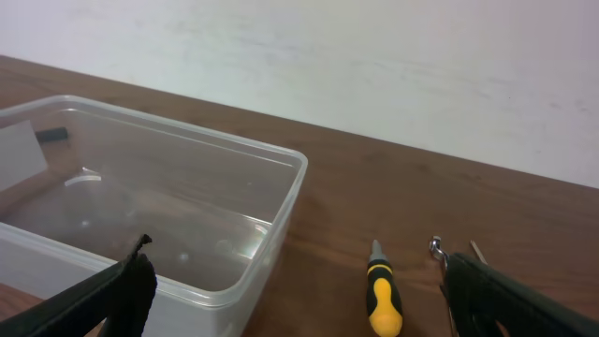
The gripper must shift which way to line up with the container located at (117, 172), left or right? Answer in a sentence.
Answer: Relative to the end effector, the container located at (117, 172) falls on the left.
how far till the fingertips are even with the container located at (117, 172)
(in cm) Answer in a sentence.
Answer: The along-axis distance from the fingertips to the container located at (117, 172) works out to 27.2 cm.
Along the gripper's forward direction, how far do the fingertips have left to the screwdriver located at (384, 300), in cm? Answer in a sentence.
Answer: Depth-wise, along the approach, the screwdriver located at (384, 300) lies in front of the fingers by 11.4 cm.
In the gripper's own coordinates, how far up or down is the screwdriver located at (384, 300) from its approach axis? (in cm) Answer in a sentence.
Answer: The up/down move of the end effector in its own frame that lines it up with the screwdriver located at (384, 300) is 13.7 cm down.
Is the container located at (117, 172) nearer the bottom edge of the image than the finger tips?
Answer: No.
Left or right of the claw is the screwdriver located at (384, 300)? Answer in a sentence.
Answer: With the gripper as reference, the screwdriver located at (384, 300) sits to the right.
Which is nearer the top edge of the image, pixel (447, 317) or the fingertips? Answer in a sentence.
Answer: The fingertips are closer to the top edge than pixel (447, 317).
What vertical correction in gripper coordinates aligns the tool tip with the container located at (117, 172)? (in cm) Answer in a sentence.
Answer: In gripper coordinates, the vertical correction needed to align with the container located at (117, 172) is 9.4 cm down.
